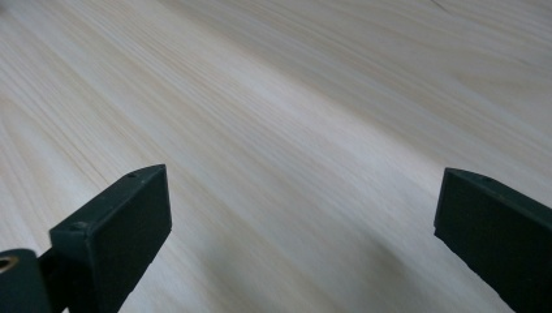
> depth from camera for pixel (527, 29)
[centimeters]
17.0 cm
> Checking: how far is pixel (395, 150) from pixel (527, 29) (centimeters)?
12.5 cm
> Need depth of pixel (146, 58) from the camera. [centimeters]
17.2 cm
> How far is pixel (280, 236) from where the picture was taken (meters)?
0.119 m
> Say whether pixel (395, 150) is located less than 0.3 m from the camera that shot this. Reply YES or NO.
YES
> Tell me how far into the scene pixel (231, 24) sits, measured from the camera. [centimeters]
18.3 cm
